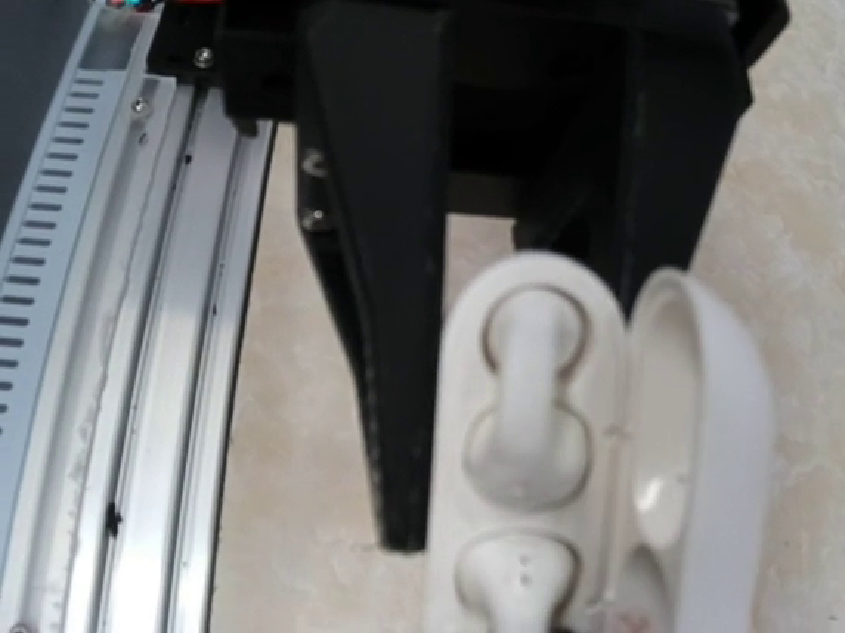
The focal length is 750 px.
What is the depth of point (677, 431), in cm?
7.9
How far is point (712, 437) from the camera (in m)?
0.07
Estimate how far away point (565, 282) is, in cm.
9.2
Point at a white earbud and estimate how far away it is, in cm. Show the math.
Pixel: (513, 577)
Edges: (457, 583), (570, 583)
Apparent size = 570 − 457 = 113 px
True size ≈ 1.4 cm
Distance = focal length × true size ÷ apparent size = 750 × 1.4 ÷ 113 = 9.3 cm
